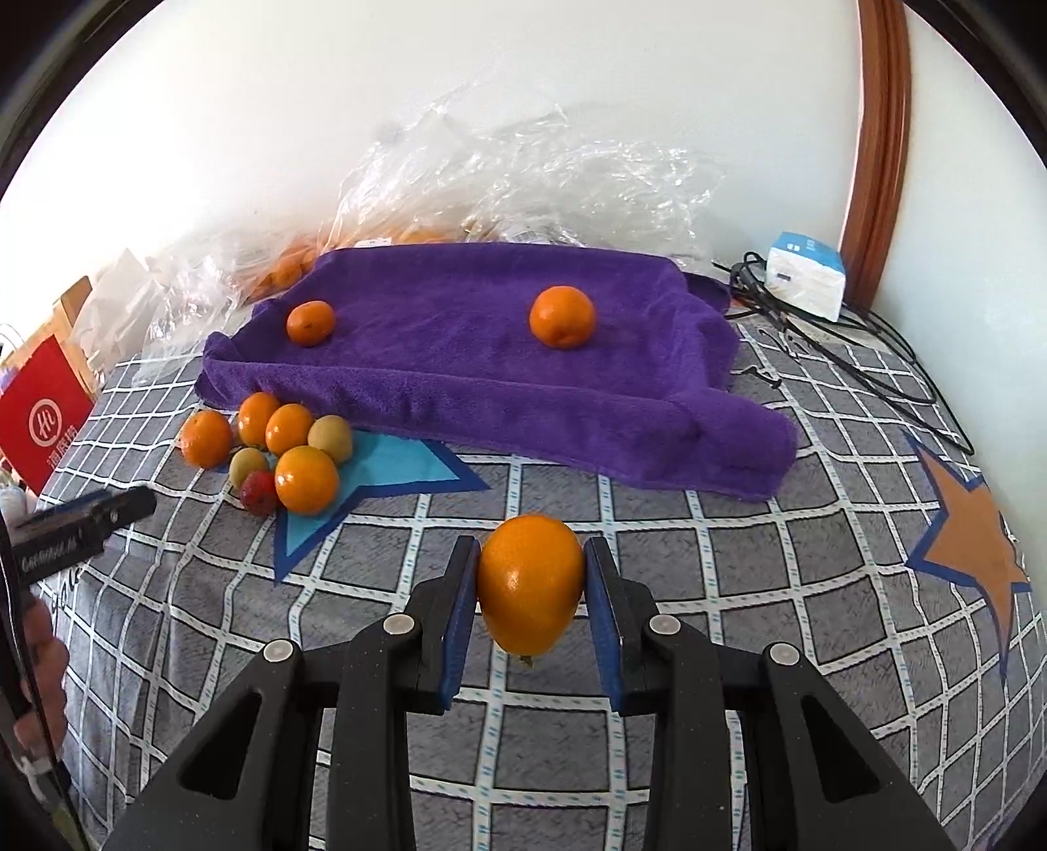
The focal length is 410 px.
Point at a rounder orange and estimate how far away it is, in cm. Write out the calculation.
Location: (561, 317)
Opposite edges: (529, 317), (596, 317)
Size in pixels = 596 - 529 = 67 px
Real size ~ 4.3 cm
Distance = focal length * real size / size in pixels = 410 * 4.3 / 67 = 26.3 cm
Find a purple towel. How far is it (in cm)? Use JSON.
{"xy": [430, 349], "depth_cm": 26.8}
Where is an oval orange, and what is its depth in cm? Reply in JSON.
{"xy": [260, 406], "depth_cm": 20.3}
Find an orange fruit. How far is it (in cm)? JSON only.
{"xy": [532, 562], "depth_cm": 10.1}
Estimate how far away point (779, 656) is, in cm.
6.2
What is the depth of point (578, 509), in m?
0.182
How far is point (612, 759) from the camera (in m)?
0.104
